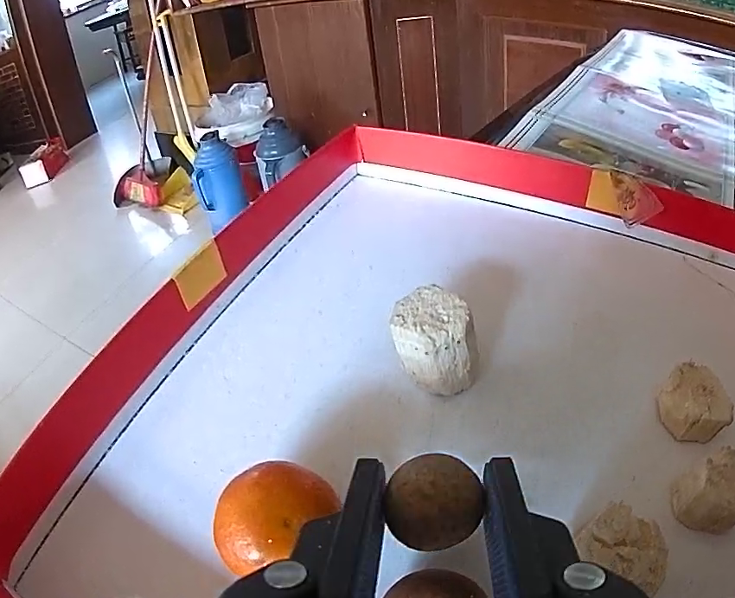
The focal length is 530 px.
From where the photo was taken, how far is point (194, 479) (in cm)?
15.1

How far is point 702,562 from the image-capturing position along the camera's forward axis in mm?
111

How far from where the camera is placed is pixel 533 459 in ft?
0.475

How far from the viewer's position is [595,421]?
0.153 metres

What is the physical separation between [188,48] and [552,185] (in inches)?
74.33

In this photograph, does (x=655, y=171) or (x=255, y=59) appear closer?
(x=655, y=171)

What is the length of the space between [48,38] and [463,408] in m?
3.550

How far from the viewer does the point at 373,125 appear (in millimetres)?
1480

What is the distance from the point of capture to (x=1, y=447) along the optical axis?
3.792 ft

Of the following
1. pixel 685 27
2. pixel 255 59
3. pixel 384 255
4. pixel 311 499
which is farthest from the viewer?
pixel 255 59

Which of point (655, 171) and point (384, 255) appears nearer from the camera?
point (384, 255)

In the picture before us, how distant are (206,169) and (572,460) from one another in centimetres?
153.8

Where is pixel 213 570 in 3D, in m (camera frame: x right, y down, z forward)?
(-0.044, 0.072, 0.128)

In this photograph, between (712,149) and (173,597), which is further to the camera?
(712,149)

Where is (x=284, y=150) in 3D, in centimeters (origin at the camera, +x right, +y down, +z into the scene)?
(-24.9, -43.9, 152.6)

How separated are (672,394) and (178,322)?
0.170 meters

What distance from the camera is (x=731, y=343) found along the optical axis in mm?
172

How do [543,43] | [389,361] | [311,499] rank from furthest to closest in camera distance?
[543,43]
[389,361]
[311,499]

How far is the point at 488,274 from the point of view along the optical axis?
211 mm

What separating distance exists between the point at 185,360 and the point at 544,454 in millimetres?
129

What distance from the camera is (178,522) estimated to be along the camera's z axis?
140mm

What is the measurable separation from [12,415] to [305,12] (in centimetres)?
138.1

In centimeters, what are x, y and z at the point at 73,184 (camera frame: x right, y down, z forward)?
(-152.9, -60.9, 242.3)
